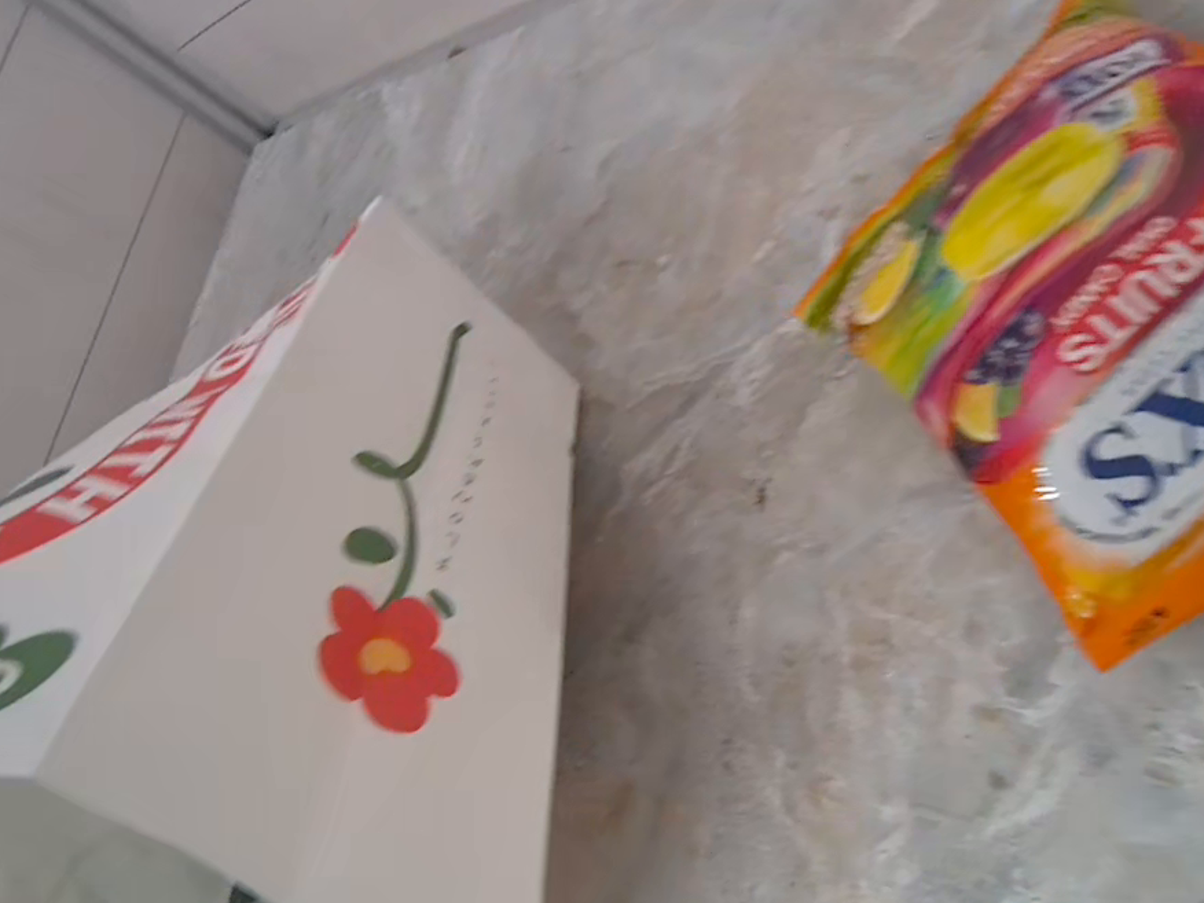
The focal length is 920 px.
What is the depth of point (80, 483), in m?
0.230
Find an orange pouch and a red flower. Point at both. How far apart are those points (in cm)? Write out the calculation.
Orange pouch: at (1192, 294), depth ≈ 22.9 cm
Red flower: at (386, 661), depth ≈ 23.6 cm
Difference across the image ≈ 22.0 cm
Depth difference = 23.6 - 22.9 = 0.7 cm
Total distance = √(difference across the image² + depth difference²) = √(22.0² + 0.7²) = 22.0 cm
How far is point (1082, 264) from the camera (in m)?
0.245
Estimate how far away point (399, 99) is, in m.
0.627
